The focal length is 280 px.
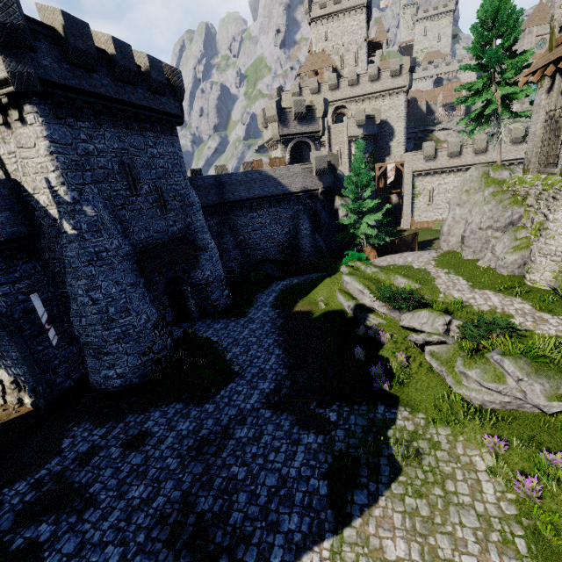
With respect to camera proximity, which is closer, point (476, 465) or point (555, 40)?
point (476, 465)

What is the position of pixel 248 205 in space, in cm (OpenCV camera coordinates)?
(-335, -772, 2856)

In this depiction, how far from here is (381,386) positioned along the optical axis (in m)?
12.6

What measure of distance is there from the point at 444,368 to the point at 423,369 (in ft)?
4.13

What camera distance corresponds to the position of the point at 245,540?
25.1 ft

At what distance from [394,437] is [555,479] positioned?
412cm

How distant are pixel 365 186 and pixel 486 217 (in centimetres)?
1111

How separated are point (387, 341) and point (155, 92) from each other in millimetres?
19848

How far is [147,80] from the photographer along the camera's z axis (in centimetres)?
1652

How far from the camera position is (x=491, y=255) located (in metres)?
17.5

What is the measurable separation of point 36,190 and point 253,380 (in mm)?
13635

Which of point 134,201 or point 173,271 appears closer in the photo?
point 134,201

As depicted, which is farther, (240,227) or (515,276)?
(240,227)

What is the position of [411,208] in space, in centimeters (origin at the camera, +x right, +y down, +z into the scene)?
(1975, -1097, 4256)

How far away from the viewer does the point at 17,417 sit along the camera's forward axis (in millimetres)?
14539

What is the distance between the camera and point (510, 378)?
30.9ft

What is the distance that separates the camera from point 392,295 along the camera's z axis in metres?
14.8

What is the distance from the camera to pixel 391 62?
40.9 metres

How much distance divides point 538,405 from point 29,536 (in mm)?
16319

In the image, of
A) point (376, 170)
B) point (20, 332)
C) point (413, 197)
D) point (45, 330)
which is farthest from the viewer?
point (376, 170)

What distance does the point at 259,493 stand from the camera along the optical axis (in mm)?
8781

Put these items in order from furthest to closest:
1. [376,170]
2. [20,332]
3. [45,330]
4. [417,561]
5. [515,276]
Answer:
[376,170] > [515,276] > [45,330] > [20,332] > [417,561]

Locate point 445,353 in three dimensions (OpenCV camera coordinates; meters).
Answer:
(6.93, 3.05, 11.82)
